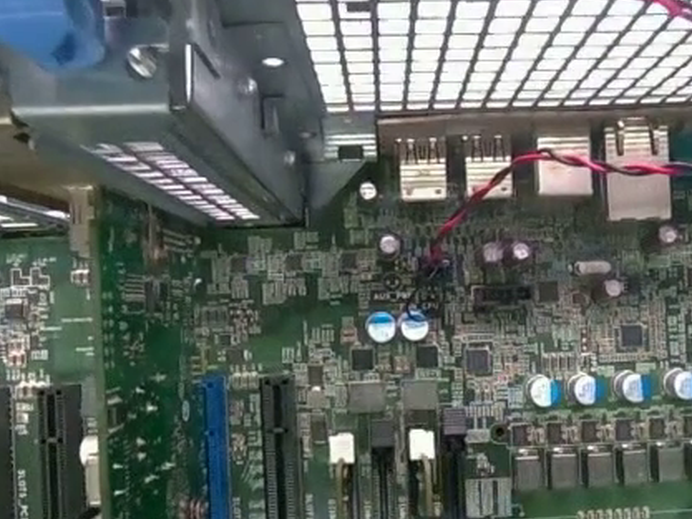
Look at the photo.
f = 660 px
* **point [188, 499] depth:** 16.3 centimetres
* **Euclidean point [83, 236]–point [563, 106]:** 10.9 centimetres
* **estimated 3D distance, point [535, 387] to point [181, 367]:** 9.4 centimetres
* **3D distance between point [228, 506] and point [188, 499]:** 2.8 centimetres
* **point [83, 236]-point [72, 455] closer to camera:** Point [83, 236]
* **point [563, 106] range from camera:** 15.5 centimetres
